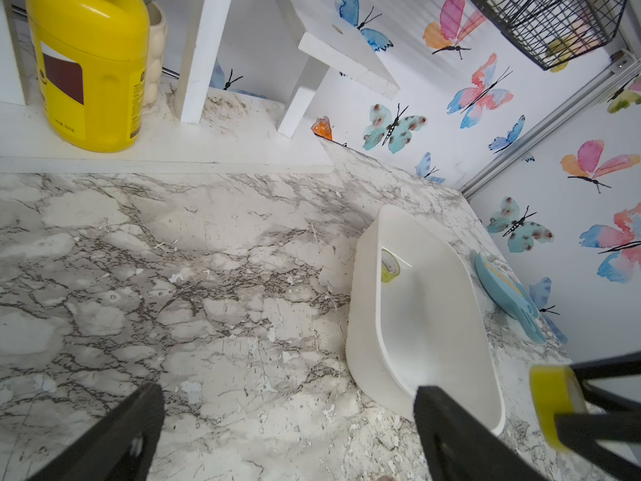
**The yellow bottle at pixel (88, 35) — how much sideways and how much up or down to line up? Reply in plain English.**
Shift it 13.0 centimeters to the left and 12.3 centimeters up.

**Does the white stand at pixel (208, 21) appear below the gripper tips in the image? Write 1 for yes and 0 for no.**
0.

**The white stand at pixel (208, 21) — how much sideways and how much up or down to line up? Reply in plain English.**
Shift it 7.4 centimeters to the left and 14.9 centimeters up.

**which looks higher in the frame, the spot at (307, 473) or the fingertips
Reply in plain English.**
The fingertips are higher in the frame.

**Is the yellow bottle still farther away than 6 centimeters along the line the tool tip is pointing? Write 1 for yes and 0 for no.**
1

